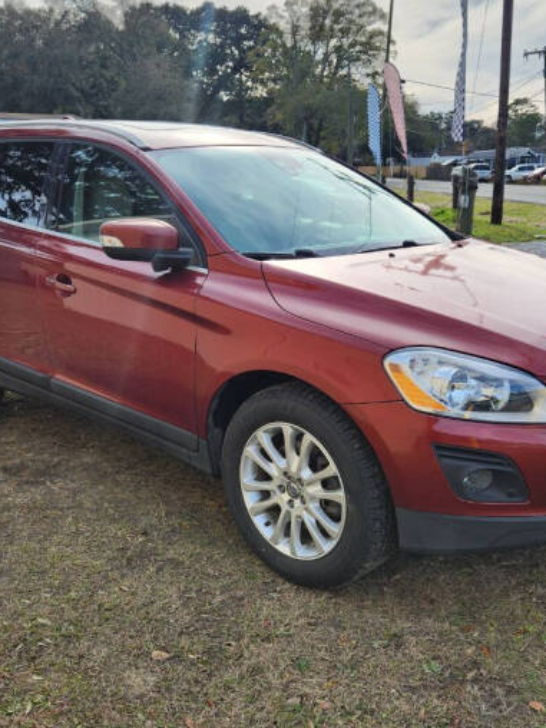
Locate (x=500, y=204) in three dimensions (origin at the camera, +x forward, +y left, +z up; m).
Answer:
(18.29, -5.51, 3.83)

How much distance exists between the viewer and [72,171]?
383 cm

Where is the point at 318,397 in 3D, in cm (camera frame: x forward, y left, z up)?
(275, -17, -13)

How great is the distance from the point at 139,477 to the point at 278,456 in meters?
1.31

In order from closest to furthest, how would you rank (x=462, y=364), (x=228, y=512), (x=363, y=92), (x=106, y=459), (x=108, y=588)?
(x=462, y=364)
(x=108, y=588)
(x=228, y=512)
(x=106, y=459)
(x=363, y=92)

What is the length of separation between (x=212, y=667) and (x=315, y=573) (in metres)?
0.55

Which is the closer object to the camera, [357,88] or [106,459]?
[106,459]

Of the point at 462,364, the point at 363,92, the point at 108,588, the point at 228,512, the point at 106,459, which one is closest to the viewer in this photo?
the point at 462,364

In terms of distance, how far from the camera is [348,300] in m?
2.72

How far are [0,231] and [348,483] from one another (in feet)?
8.28

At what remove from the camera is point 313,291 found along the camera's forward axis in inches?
110

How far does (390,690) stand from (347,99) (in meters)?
68.0

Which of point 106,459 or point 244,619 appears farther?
point 106,459

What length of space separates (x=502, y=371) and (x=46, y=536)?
2116 millimetres

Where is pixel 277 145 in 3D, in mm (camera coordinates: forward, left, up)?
(4139, -25, 1175)

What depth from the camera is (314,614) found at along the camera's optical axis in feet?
9.04

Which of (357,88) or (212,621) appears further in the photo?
(357,88)

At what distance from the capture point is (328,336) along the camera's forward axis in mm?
2669

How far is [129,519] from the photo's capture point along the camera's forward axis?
349cm

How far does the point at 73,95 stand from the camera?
167ft

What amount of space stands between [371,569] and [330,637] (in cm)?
29

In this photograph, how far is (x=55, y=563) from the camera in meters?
3.12

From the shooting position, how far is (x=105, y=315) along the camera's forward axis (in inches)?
138
